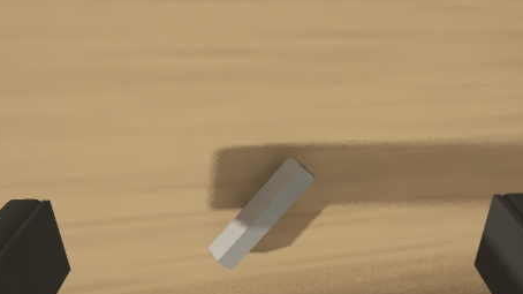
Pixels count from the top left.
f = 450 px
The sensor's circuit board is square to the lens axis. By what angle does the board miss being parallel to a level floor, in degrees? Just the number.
24
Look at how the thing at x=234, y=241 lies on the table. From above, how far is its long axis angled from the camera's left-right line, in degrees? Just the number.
48
